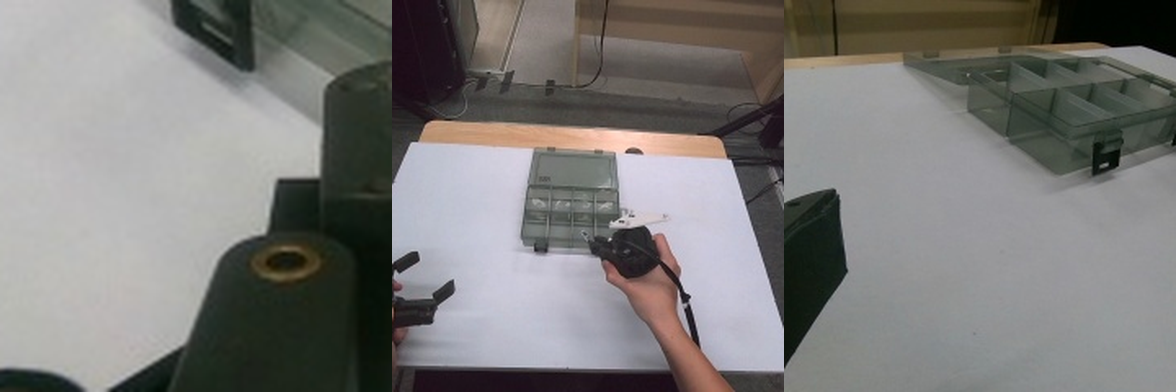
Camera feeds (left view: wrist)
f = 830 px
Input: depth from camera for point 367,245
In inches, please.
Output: 3.1 in
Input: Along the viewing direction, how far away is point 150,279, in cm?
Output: 20.3 cm
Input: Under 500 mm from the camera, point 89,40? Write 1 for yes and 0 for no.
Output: 1
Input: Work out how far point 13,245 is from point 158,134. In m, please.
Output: 0.044 m
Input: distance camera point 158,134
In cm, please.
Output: 22.0 cm
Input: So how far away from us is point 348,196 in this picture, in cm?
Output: 7.8 cm
